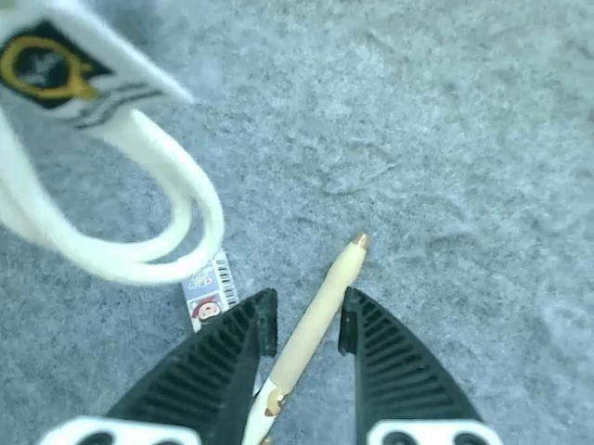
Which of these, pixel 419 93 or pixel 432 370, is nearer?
pixel 432 370

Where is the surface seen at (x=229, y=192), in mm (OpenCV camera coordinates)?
(-34, -13, 182)

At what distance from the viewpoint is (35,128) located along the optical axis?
19.9 cm

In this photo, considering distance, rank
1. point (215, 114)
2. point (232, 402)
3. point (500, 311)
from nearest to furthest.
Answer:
point (232, 402), point (500, 311), point (215, 114)

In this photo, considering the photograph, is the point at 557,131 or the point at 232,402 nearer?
the point at 232,402

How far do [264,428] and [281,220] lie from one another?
82 mm

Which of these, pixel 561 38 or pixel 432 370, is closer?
pixel 432 370

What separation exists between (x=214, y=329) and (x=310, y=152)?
0.10m

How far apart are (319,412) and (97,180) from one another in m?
0.14

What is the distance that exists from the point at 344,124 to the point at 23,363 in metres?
0.18

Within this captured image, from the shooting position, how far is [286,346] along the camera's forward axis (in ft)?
0.55

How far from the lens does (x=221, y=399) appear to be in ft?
0.28

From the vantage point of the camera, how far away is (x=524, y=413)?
15.7 centimetres

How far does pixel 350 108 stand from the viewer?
0.18 meters

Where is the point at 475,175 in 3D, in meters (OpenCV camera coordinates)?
(0.067, -0.019, 0.169)

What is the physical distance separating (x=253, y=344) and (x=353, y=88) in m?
0.12

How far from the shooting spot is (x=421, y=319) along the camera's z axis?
166 millimetres

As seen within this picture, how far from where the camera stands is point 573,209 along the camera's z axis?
162mm

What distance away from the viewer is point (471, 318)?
163 millimetres

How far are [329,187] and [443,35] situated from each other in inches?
3.16

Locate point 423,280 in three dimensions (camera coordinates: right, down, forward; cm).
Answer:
(4.6, 2.3, 16.7)

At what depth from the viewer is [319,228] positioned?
17.5 cm

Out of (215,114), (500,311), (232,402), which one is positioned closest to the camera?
(232,402)
